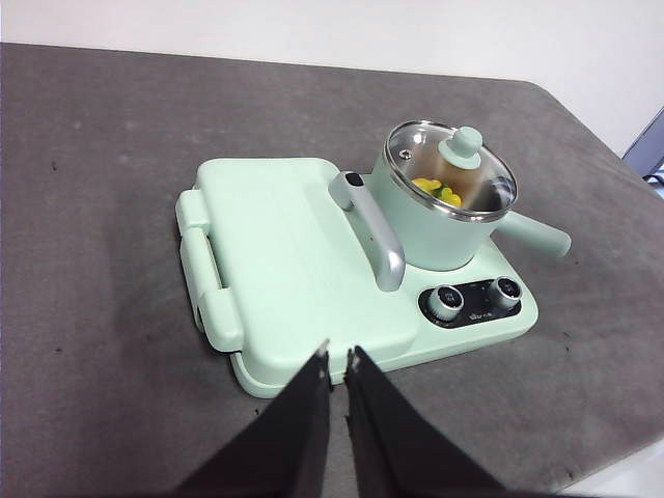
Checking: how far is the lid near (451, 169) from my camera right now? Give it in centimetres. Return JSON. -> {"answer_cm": 49.7}
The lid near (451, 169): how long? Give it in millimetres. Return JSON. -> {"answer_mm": 152}
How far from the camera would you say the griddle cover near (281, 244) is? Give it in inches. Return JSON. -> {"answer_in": 17.5}
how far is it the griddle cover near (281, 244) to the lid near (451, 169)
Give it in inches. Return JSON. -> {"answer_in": 7.8}
